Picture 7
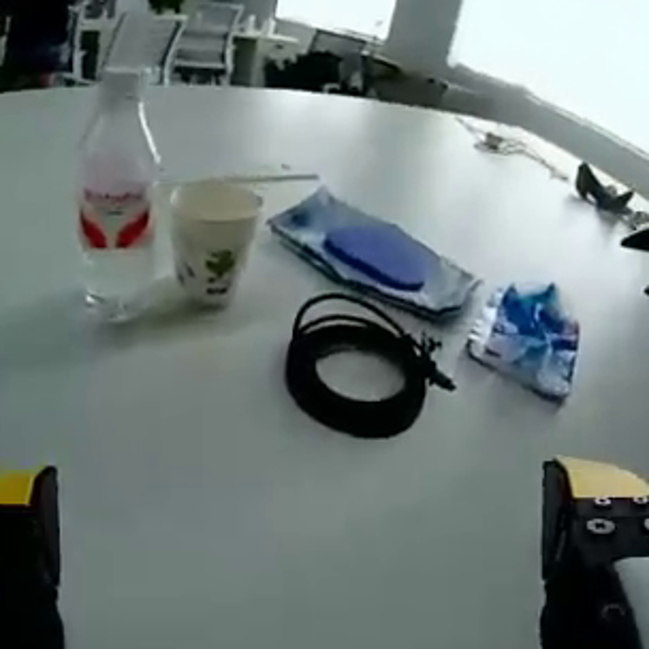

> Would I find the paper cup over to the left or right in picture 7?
Left
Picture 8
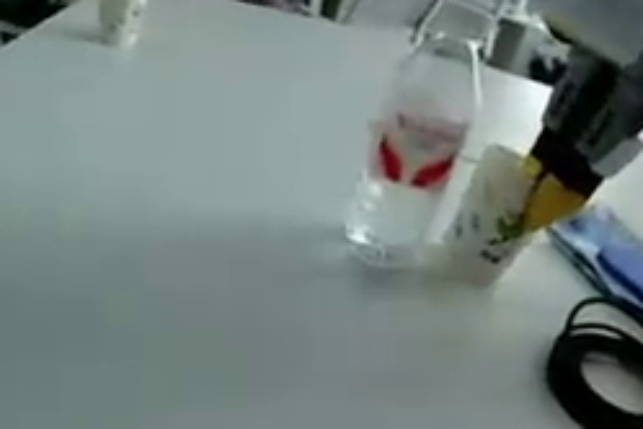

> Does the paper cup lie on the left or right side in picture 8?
Right
